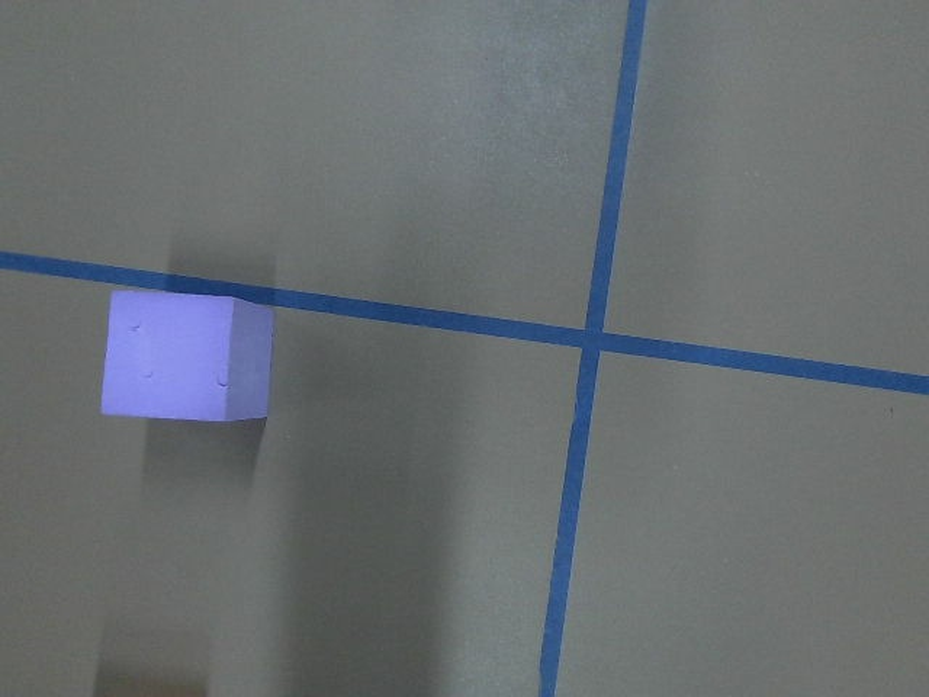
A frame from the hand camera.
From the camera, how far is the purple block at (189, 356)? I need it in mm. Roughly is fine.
323 millimetres.
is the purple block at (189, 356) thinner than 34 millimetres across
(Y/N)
N.
